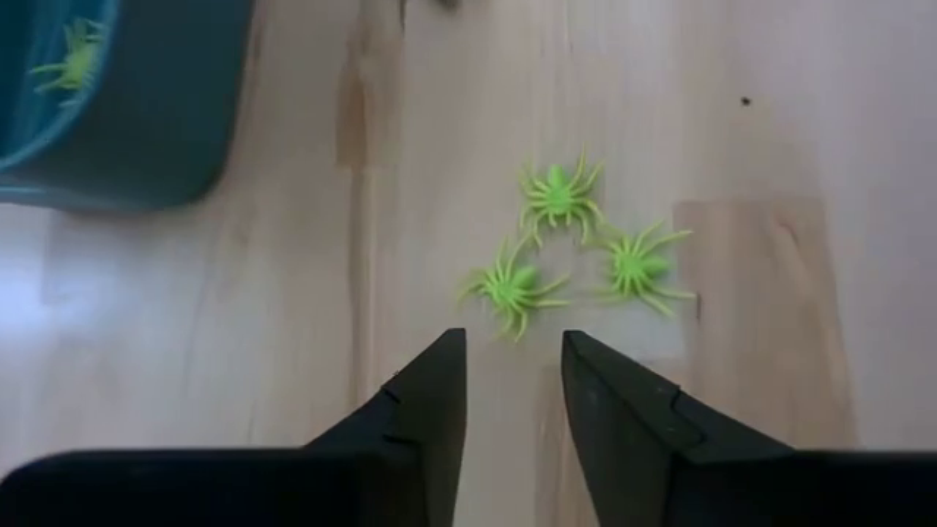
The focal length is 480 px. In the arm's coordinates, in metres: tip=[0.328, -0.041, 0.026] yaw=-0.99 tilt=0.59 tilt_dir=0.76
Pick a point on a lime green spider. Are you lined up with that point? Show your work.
Lime green spider: pixel (502, 284)
Going straight down, the gripper lands at: (520, 357)
Error right in the image ≈ -0.005 m
Error up in the image ≈ 0.021 m
Image right, in the arm's axes = (cos(yaw), sin(yaw)) = (cos(-0.99), sin(-0.99)) = (0.549, -0.836)
Image up, in the arm's axes = (-sin(yaw), cos(yaw)) = (0.836, 0.549)
Move = error right × image right + error up × image up = -0.005 × (0.549, -0.836) + 0.021 × (0.836, 0.549) = (0.015, 0.016) m
Target = tip + move = (0.328, -0.041) + (0.015, 0.016) = (0.343, -0.025) m
Distance to move = √(0.015² + 0.016²) = 0.022 m
Lined up (within 0.02 m)? 0.022 ≥ 0.02, so no
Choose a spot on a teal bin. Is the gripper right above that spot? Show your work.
Teal bin: pixel (114, 136)
Going straight down, the gripper lands at: (520, 357)
Error right in the image ≈ -0.099 m
Error up in the image ≈ 0.052 m
Image right, in the arm's axes = (cos(yaw), sin(yaw)) = (cos(-0.99), sin(-0.99)) = (0.549, -0.836)
Image up, in the arm's axes = (-sin(yaw), cos(yaw)) = (0.836, 0.549)
Move = error right × image right + error up × image up = -0.099 × (0.549, -0.836) + 0.052 × (0.836, 0.549) = (-0.011, 0.111) m
Target = tip + move = (0.328, -0.041) + (-0.011, 0.111) = (0.317, 0.070) m
Distance to move = √((-0.011)² + 0.111²) = 0.112 m
Lined up (within 0.02 m)? 0.112 ≥ 0.02, so no
